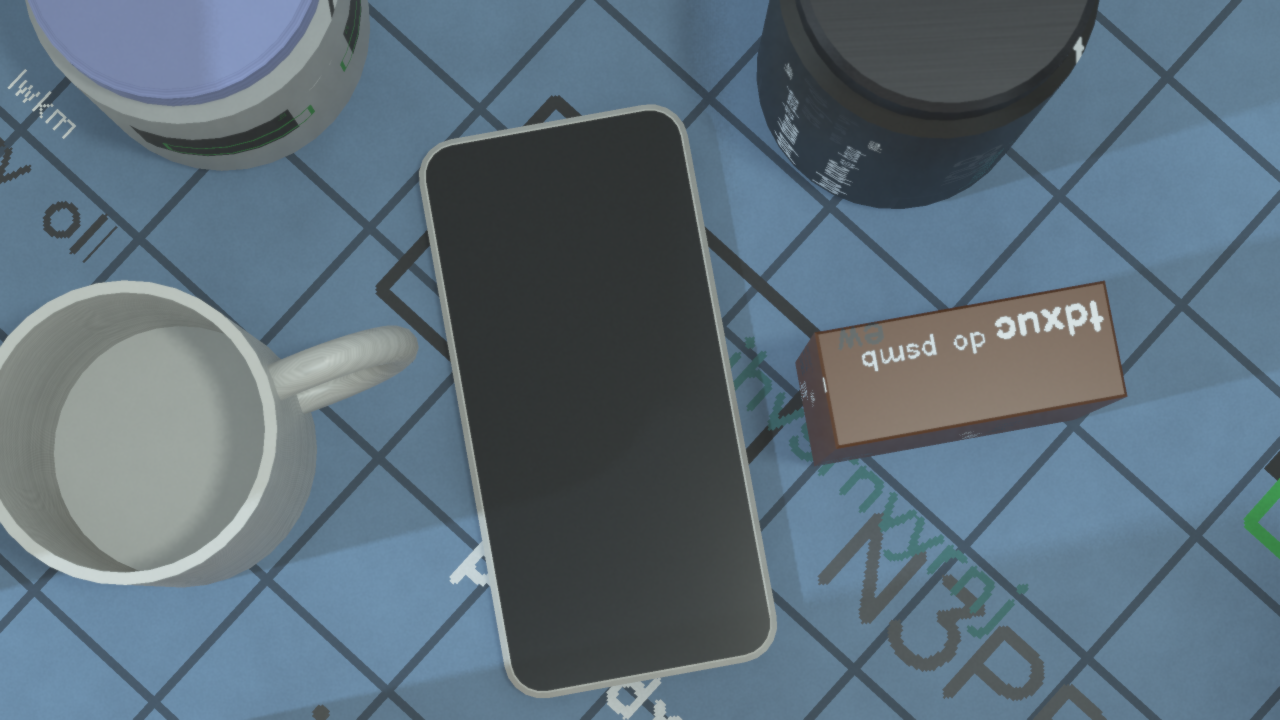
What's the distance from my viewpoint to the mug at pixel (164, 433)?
0.810 meters

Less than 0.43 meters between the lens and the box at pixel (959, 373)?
no

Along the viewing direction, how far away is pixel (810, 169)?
0.799 meters

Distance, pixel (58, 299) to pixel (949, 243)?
0.252 meters

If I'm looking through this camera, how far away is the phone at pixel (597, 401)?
0.807 meters

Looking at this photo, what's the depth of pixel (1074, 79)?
0.823 meters

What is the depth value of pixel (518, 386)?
0.807 meters

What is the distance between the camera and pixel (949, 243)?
0.819 meters

